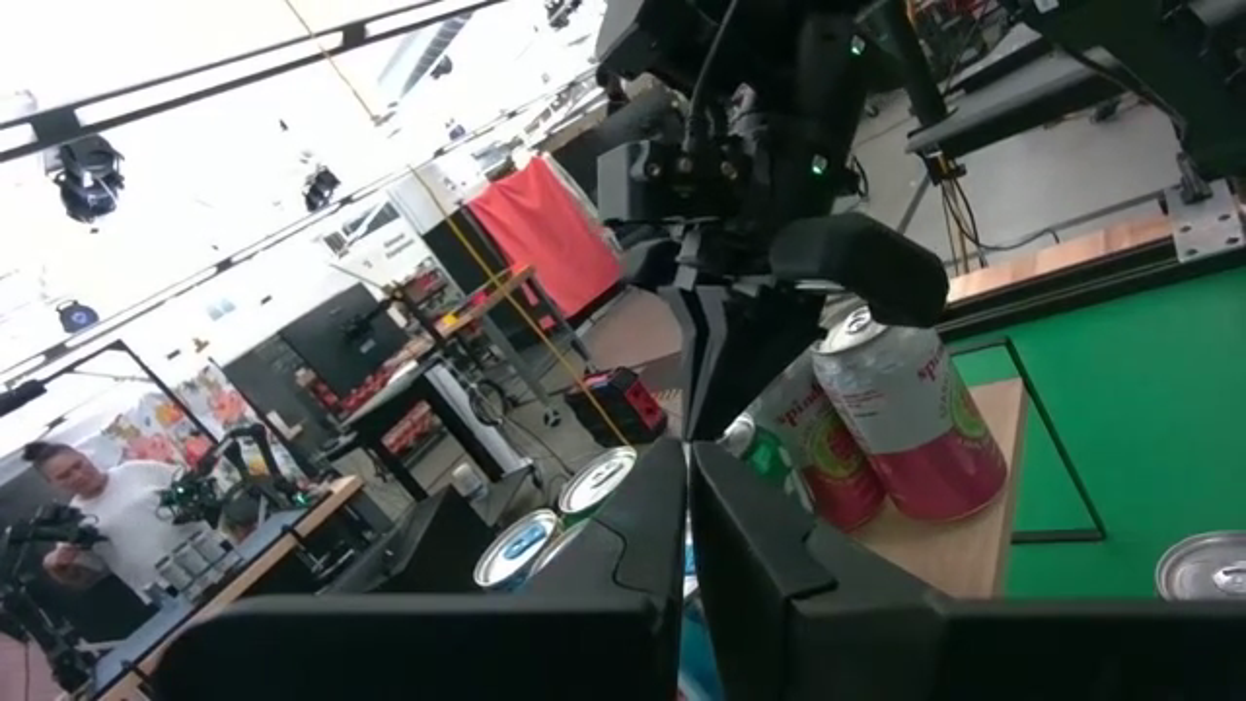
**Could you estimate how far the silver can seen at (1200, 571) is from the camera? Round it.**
The camera's distance to the silver can seen at (1200, 571) comes out to 0.27 meters.

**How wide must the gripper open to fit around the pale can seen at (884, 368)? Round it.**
A grasp on the pale can seen at (884, 368) requires a jaw opening of about 0.06 meters.

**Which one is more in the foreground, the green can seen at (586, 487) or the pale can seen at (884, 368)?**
Comparing the green can seen at (586, 487) and the pale can seen at (884, 368), the smaller distance from the camera belongs to the pale can.

